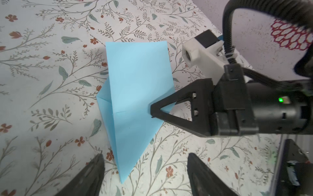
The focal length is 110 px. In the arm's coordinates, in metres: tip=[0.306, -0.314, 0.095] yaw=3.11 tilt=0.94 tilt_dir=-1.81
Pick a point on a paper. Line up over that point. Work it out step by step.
Paper: pixel (135, 85)
Where the gripper would land: (131, 157)
Offset right in the image ≈ -0.004 m
Offset up in the image ≈ 0.097 m
Image right, in the arm's axes = (cos(yaw), sin(yaw)) = (cos(3.11), sin(3.11)) = (-1.000, 0.032)
Image up, in the arm's axes = (-sin(yaw), cos(yaw)) = (-0.032, -1.000)
Move = offset right × image right + offset up × image up = -0.004 × (-1.000, 0.032) + 0.097 × (-0.032, -1.000) = (0.001, -0.097) m
New position = tip + move = (0.306, -0.314) + (0.001, -0.097) = (0.307, -0.411) m
Distance to move = √(0.001² + (-0.097)²) = 0.097 m
Lined up already (within 0.02 m)? 0.097 ≥ 0.02, so no
